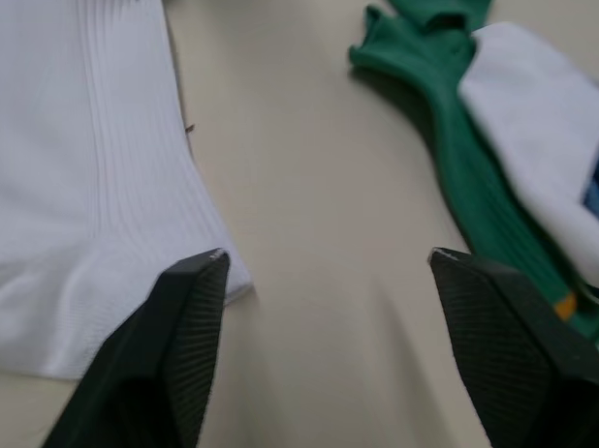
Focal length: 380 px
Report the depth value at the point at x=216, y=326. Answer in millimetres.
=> 92 millimetres
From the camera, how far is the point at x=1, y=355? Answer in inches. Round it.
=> 5 inches
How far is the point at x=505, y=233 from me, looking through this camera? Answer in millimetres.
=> 180 millimetres
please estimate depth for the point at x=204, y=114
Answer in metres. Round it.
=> 0.18 metres
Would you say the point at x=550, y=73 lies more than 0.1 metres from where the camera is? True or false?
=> True
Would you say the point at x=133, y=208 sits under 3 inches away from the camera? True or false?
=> False
